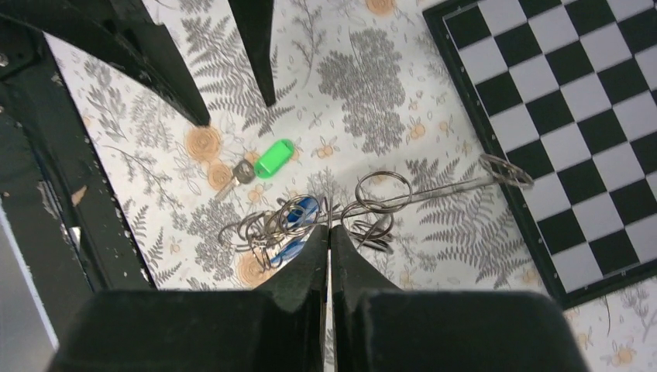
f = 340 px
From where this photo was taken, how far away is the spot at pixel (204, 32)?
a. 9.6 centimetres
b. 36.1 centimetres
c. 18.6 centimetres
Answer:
b
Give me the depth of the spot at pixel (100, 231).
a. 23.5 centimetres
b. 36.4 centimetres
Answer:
b
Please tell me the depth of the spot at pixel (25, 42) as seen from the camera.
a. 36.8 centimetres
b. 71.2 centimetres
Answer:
a
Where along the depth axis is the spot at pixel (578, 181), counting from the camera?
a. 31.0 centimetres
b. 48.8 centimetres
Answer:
a
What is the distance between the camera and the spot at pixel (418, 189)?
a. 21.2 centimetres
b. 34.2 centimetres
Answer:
b
